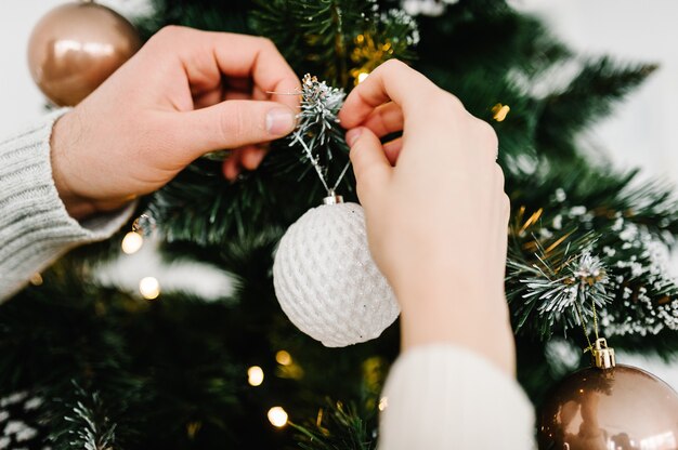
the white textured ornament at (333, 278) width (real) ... 8 centimetres
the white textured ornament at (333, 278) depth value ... 35 centimetres
